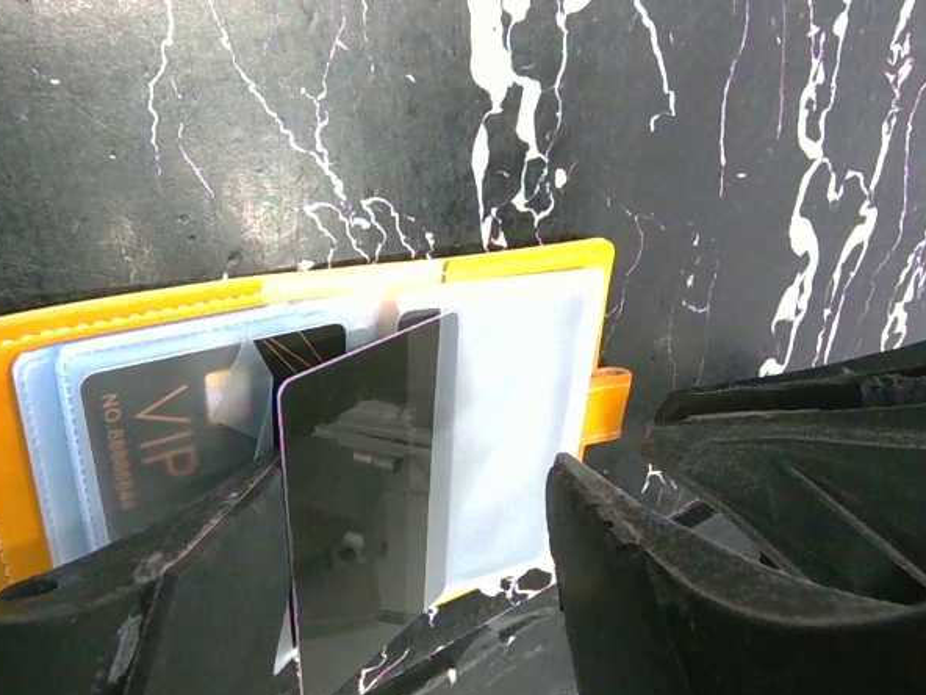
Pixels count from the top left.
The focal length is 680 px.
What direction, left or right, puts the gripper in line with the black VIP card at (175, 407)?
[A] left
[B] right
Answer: A
